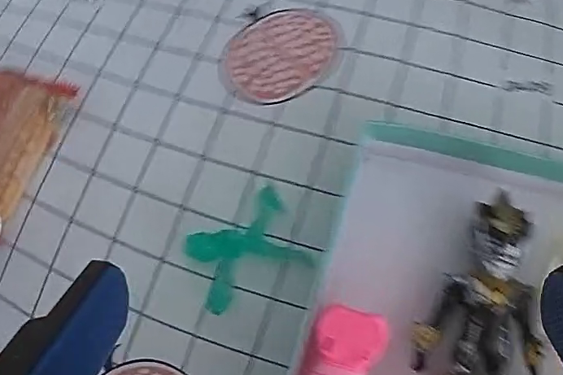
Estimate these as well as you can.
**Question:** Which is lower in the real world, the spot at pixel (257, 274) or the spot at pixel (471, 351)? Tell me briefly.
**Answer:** The spot at pixel (257, 274) is lower.

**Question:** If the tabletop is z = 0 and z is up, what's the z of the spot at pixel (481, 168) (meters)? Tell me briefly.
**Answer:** Its height is 0.017 meters.

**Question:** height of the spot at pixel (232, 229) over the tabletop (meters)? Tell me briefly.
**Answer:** Its height is 0.000 meters.

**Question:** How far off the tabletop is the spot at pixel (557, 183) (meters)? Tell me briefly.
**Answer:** Its height is 0.016 meters.

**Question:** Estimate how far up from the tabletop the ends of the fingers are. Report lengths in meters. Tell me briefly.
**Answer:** The drop is 0.104 meters.

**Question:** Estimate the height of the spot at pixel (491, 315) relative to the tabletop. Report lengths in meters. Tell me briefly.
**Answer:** Its height is 0.031 meters.

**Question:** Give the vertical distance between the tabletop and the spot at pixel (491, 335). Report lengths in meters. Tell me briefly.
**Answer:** Its height is 0.031 meters.

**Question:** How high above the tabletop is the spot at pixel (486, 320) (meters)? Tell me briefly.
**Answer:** It's 0.030 meters up.

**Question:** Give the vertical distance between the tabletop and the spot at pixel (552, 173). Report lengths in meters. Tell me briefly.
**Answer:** Its height is 0.022 meters.

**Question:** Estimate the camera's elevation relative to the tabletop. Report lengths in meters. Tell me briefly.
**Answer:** It's 0.235 meters up.

